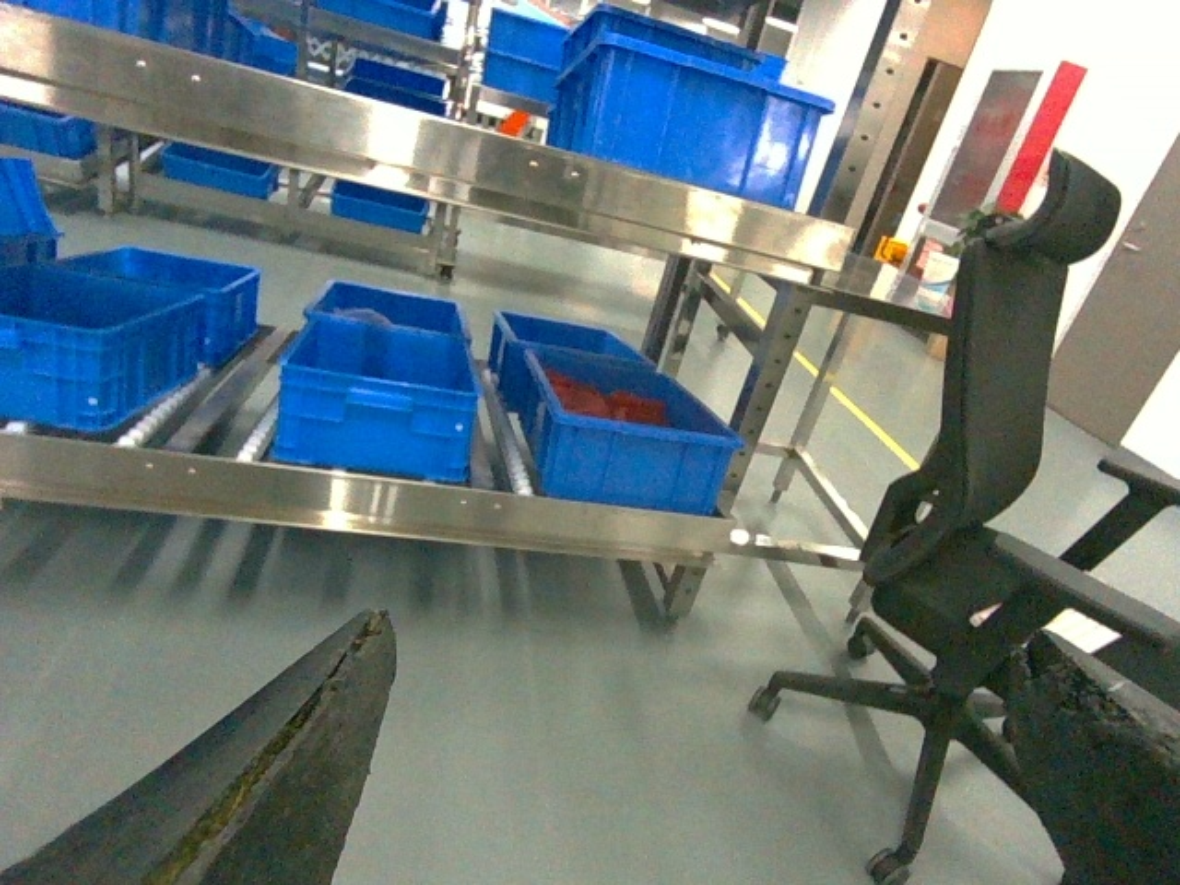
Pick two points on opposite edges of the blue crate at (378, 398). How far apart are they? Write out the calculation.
True size ~ 31.4 cm
Edge pixels: (280, 386), (476, 410)
Size in the image = sqrt((476 - 280)**2 + (410 - 386)**2) = 197 px
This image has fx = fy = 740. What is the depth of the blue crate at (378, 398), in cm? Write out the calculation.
Distance = focal length * true size / size in the image = 740 * 31.4 / 197 = 117.9 cm
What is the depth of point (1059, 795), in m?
0.088
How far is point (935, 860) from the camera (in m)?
1.281
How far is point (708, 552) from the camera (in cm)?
142.1
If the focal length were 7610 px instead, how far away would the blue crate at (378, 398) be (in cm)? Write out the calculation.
Distance = focal length * true size / size in the image = 7610 * 31.4 / 197 = 1213.0 cm
